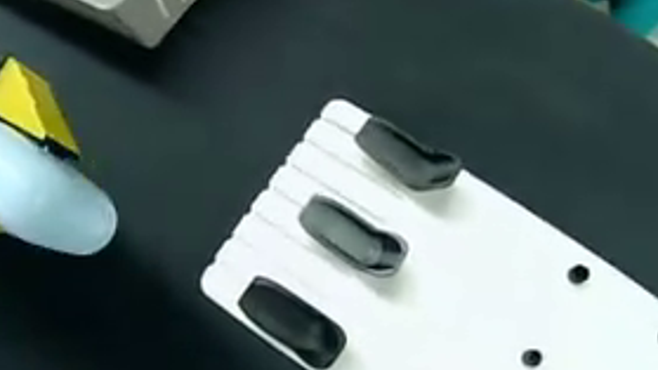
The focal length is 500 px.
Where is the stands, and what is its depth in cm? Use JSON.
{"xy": [354, 232], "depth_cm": 28.3}
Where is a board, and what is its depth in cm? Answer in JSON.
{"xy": [508, 338], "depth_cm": 28.2}
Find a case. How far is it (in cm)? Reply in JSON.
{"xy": [31, 192], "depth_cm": 11.4}
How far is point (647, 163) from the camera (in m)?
0.307
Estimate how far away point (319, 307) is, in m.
0.302
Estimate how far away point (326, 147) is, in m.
0.330
